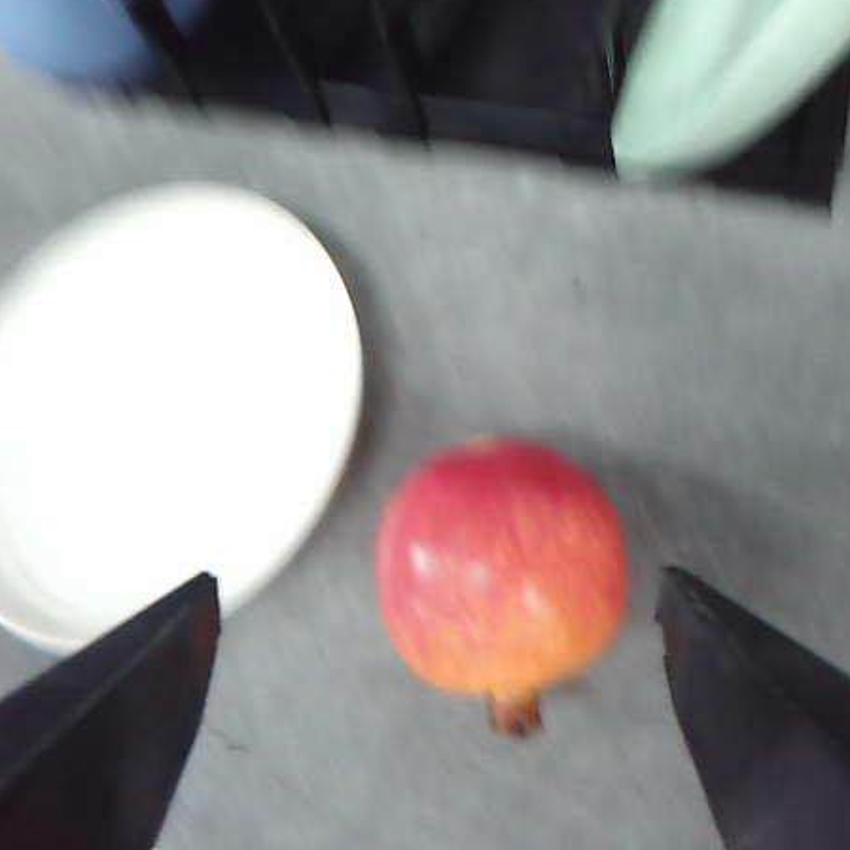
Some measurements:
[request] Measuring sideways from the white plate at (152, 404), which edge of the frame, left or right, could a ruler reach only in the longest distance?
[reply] right
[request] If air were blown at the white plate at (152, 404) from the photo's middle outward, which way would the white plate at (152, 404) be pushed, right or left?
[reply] left
